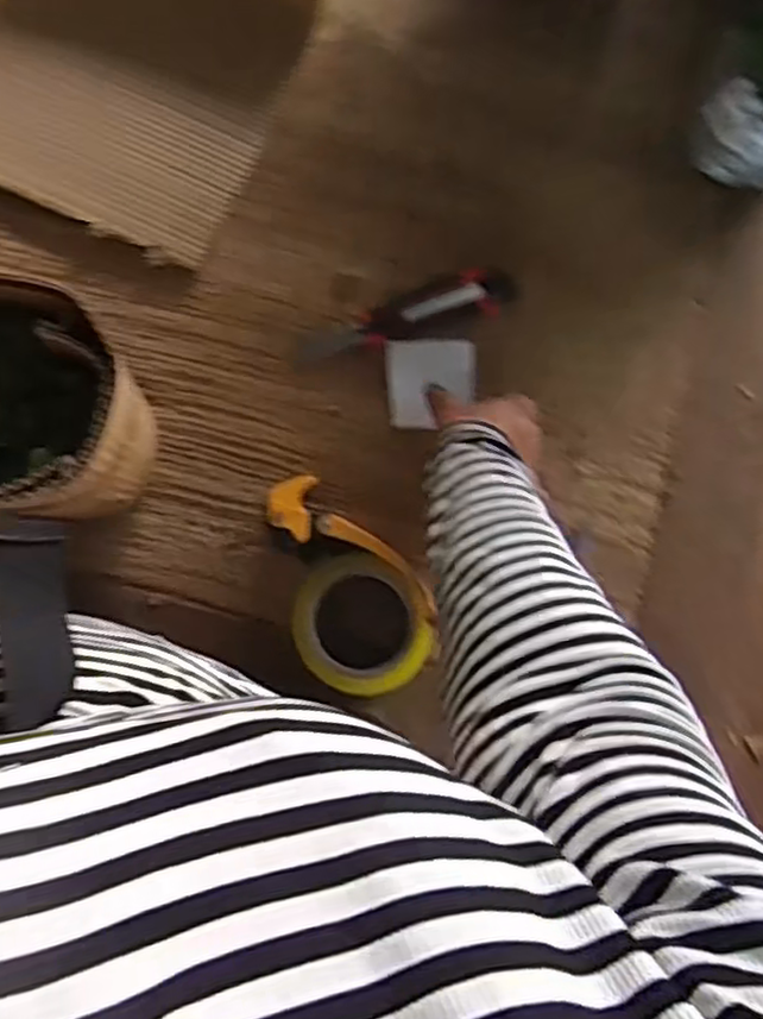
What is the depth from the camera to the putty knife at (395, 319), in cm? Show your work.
Edges: (303, 358), (512, 277)
Actual size parallel to the image plane ≈ 19.6 cm
Apparent size = √((512 − 303)² + (358 − 277)²) = 224 px
Focal length ≈ 780 px
Depth = focal length × actual size / apparent size = 780 × 19.6 / 224 = 68.3 cm
